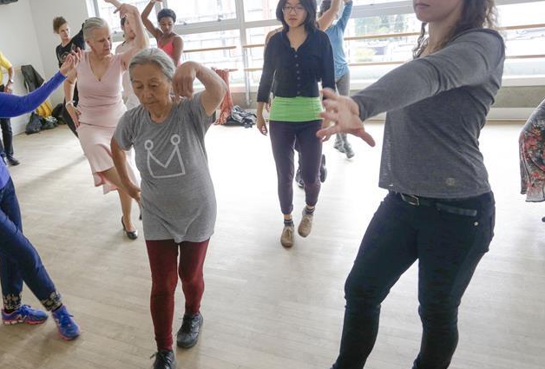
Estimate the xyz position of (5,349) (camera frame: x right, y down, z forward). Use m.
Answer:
(-1.35, 0.83, 2.11)

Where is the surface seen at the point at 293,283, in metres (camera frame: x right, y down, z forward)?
(0.12, 0.56, 2.46)

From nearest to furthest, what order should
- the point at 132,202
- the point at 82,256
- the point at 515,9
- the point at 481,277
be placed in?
the point at 481,277 → the point at 82,256 → the point at 132,202 → the point at 515,9

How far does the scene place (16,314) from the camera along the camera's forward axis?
89.2 inches

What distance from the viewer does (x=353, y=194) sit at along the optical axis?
3571 millimetres

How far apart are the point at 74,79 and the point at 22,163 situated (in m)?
3.69

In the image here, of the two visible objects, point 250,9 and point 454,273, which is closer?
point 454,273

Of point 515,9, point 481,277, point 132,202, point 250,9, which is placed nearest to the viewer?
point 481,277

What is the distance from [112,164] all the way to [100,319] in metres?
1.03

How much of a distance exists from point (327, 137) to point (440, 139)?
1.10 feet

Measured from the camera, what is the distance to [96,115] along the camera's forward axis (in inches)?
108

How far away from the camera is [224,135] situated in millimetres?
5691

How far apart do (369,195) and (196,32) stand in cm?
465

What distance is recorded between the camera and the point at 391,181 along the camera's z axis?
1.28m

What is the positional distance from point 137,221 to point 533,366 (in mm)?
2688

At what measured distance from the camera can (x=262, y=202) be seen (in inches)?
141

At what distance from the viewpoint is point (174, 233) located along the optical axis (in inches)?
65.7

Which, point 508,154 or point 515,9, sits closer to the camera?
point 508,154

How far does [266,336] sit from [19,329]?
53.1 inches

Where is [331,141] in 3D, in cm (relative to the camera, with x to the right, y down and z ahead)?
(70, -51, 510)

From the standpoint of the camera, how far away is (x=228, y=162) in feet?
15.1

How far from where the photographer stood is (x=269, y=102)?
299 centimetres

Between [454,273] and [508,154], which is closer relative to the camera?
[454,273]
